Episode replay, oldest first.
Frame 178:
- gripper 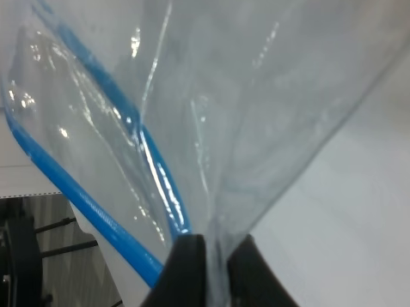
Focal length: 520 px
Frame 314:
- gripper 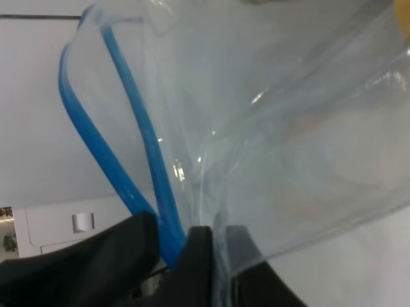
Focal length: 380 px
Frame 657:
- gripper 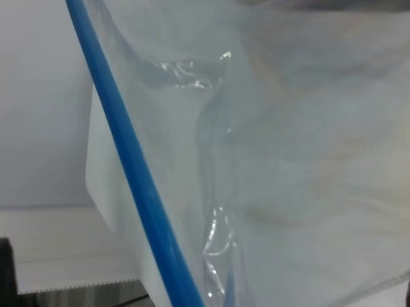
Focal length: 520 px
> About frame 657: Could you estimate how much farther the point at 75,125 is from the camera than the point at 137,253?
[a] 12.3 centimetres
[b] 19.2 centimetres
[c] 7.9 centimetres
[b] 19.2 centimetres
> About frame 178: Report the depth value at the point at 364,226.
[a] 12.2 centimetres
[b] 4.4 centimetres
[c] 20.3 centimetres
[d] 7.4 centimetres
[c] 20.3 centimetres
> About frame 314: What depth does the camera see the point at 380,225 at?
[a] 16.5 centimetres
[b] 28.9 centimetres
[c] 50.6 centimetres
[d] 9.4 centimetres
[b] 28.9 centimetres
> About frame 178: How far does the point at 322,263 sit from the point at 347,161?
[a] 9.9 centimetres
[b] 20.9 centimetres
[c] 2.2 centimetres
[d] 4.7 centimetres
[d] 4.7 centimetres
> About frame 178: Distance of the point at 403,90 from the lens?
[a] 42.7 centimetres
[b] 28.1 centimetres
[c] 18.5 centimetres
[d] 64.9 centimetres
[c] 18.5 centimetres
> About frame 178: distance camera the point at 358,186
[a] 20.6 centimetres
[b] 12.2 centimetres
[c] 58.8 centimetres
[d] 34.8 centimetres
[a] 20.6 centimetres
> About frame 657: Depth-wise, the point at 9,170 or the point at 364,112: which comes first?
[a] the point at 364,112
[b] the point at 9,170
[a] the point at 364,112
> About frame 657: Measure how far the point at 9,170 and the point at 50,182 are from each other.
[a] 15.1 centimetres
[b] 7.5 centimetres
[b] 7.5 centimetres
